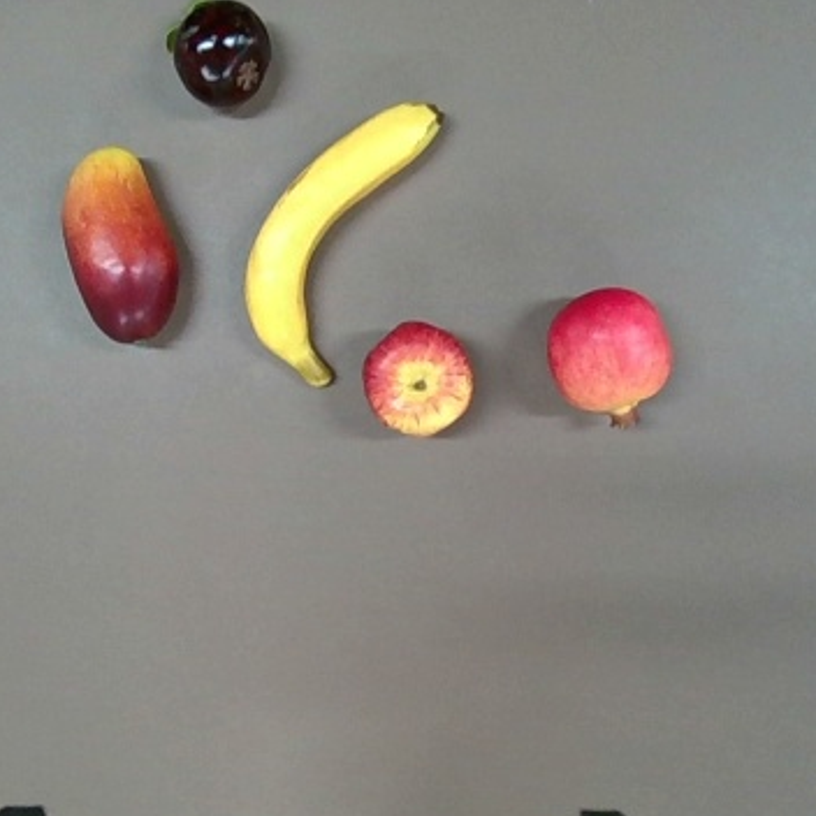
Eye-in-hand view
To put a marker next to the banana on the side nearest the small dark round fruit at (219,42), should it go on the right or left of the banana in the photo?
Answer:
Left
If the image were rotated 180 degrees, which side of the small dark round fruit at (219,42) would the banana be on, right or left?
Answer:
Left
